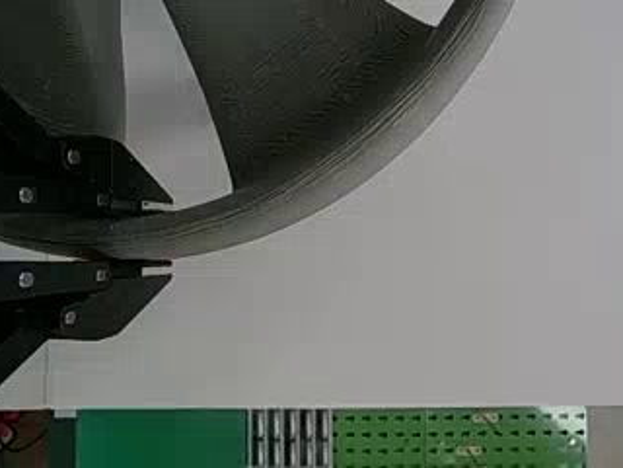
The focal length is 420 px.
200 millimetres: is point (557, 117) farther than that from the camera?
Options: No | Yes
Yes
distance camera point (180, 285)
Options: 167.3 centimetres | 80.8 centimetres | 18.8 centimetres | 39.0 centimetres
39.0 centimetres
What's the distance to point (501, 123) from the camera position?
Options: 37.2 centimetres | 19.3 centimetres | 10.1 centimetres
37.2 centimetres
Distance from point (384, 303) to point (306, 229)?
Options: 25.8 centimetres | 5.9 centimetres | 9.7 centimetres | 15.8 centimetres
9.7 centimetres
